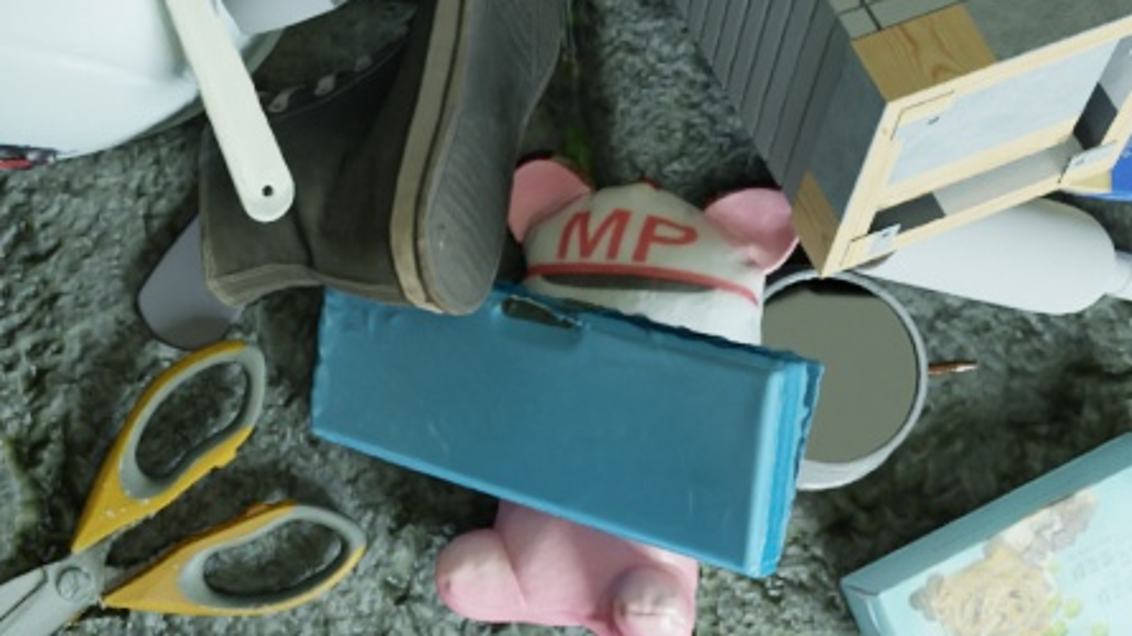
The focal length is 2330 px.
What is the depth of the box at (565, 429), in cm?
98.0
